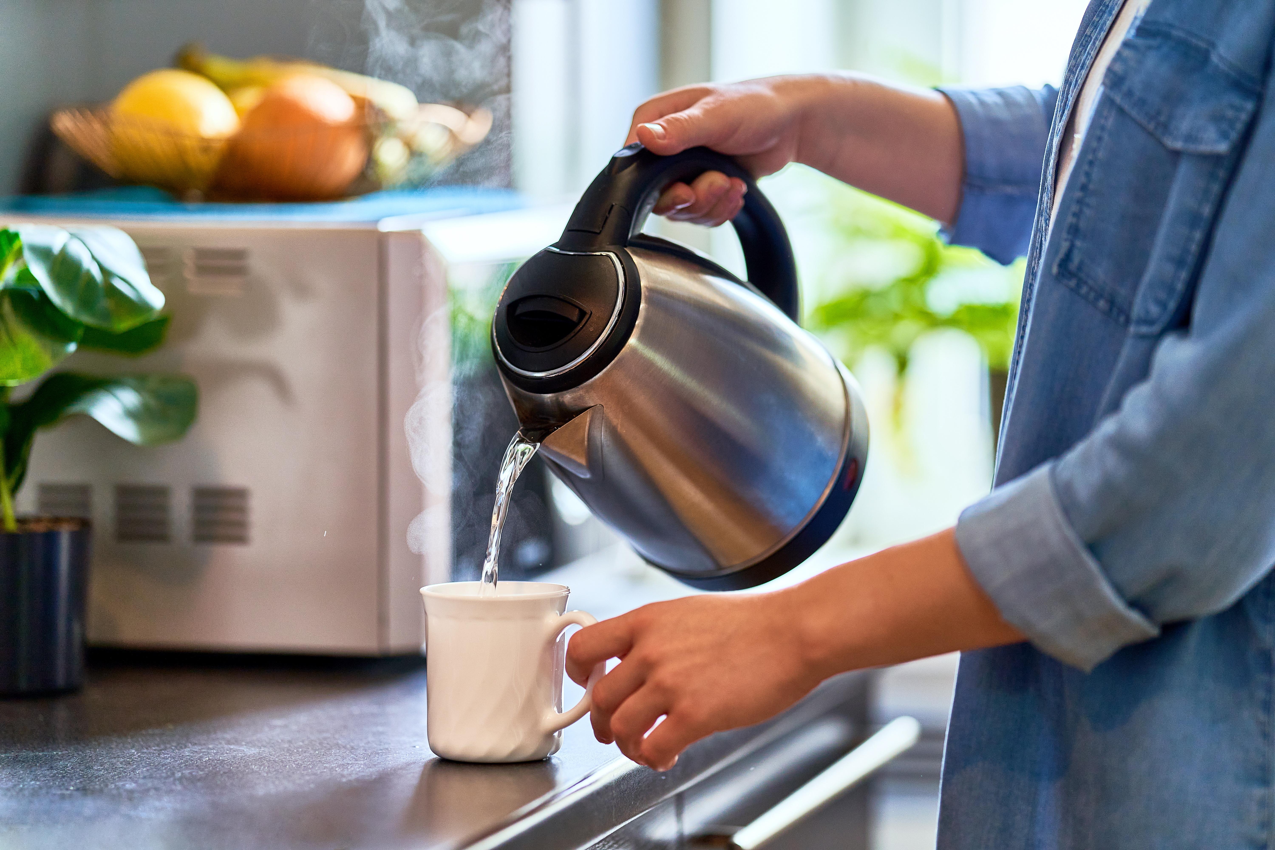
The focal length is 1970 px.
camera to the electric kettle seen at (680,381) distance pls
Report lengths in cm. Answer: 99.9 cm
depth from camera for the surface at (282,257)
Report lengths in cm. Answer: 125.9 cm
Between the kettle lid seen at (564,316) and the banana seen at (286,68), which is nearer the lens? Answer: the kettle lid
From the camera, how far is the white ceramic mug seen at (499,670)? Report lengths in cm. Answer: 101.4 cm
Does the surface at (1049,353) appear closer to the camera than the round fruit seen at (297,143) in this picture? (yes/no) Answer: yes
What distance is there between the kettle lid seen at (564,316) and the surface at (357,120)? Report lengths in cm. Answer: 45.4 cm
